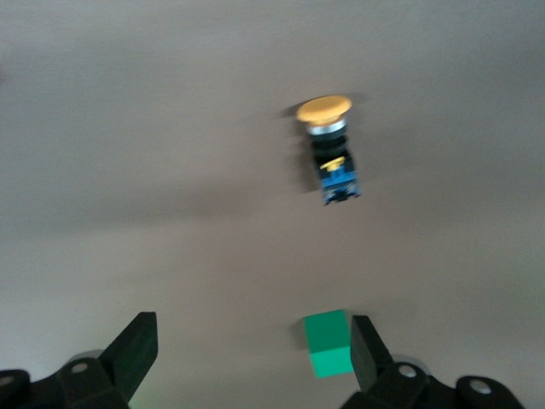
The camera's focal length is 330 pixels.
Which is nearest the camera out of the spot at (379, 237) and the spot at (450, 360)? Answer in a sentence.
I'd say the spot at (379, 237).

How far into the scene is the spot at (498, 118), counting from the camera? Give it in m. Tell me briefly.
Roughly 0.275 m.

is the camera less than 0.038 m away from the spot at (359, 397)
no

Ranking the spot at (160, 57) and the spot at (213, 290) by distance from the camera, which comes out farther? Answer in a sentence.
The spot at (213, 290) is further.

